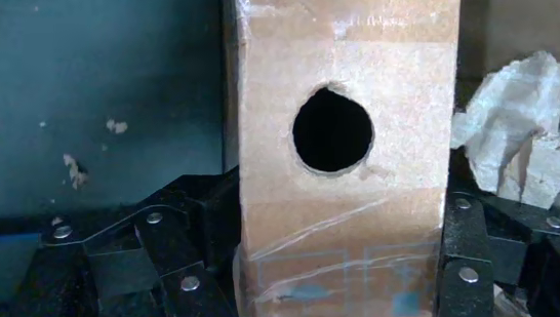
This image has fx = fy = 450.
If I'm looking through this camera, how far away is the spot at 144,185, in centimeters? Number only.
28.1
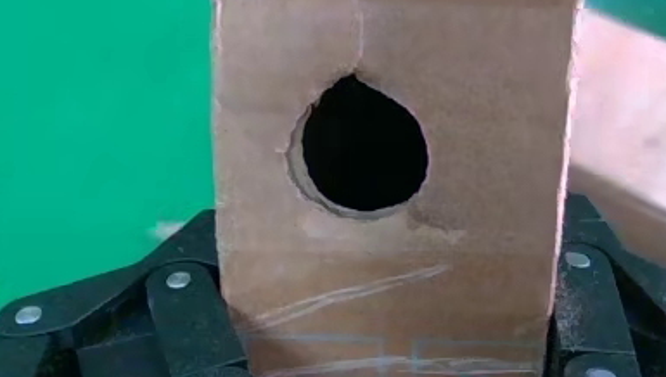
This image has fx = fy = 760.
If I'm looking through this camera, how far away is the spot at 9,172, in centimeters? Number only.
58.9
